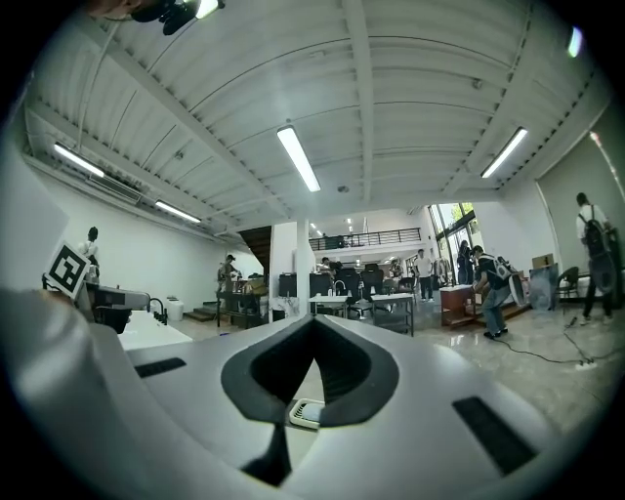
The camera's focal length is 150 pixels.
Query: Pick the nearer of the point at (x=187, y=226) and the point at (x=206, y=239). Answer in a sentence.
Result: Weighing the point at (x=187, y=226) against the point at (x=206, y=239) for camera distance, the nearer is the point at (x=187, y=226).
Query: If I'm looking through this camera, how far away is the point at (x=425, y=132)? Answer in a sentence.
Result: The photo places the point at (x=425, y=132) at a depth of 5.0 feet.
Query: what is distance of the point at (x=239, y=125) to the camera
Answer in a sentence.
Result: The distance between the lens and the point at (x=239, y=125) is 4.9 feet.
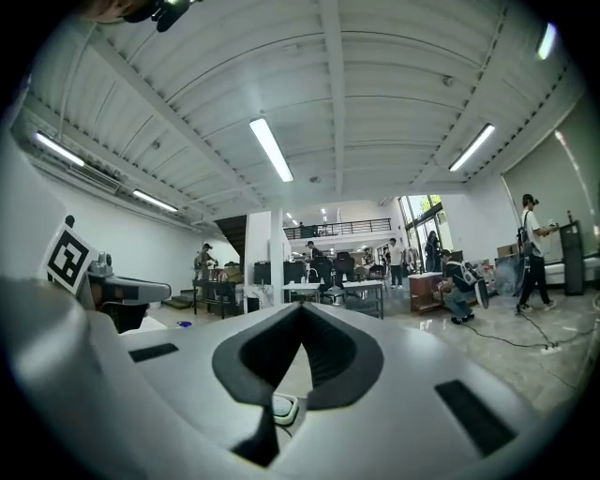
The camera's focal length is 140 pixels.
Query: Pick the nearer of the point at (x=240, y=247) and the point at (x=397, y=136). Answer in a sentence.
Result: Weighing the point at (x=240, y=247) against the point at (x=397, y=136) for camera distance, the nearer is the point at (x=397, y=136).
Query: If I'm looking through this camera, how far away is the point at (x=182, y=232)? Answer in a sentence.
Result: The photo places the point at (x=182, y=232) at a depth of 14.2 feet.
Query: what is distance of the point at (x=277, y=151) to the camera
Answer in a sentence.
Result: The distance between the lens and the point at (x=277, y=151) is 5.7 feet.
